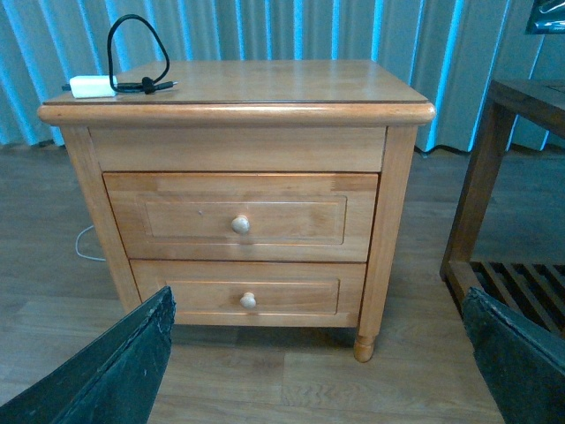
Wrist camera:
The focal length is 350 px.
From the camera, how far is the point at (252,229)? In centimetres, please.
50.7 cm
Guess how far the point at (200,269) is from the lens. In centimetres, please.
55.4 cm
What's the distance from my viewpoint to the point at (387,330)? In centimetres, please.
73.9 cm
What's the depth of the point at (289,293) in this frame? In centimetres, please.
57.6 cm
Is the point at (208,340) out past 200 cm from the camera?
no
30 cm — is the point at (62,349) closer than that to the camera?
no
